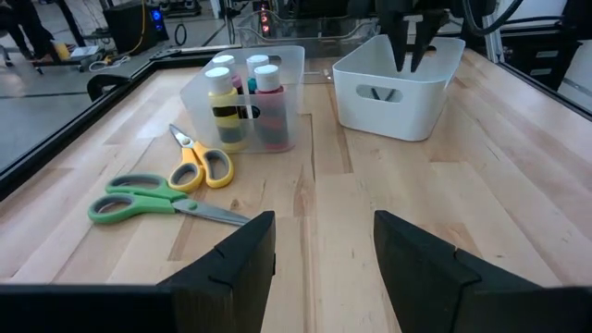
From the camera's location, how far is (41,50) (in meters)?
3.485

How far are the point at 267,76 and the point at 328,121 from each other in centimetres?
13.3

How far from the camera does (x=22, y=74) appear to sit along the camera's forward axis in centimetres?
364.1

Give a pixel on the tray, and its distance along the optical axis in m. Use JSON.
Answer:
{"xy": [388, 102], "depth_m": 0.355}

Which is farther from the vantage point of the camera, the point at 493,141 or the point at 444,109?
the point at 444,109

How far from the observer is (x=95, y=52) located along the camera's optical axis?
3.688 m

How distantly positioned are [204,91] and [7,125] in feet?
10.711

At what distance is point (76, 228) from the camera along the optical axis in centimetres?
29.7

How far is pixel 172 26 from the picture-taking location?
483.3 cm

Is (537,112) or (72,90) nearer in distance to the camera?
(537,112)

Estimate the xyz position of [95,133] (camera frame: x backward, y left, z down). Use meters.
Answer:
(-0.465, 0.318, -0.056)

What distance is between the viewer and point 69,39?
3.814m

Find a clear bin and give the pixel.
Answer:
[289, 64]

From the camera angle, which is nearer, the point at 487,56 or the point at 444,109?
the point at 444,109

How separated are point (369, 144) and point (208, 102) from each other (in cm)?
20.5

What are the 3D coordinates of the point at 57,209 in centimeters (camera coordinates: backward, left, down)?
(-32.5, 26.4, 4.4)

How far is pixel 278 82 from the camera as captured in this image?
342 millimetres

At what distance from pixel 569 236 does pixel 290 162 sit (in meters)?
0.269

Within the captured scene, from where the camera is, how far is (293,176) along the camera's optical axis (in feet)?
1.117
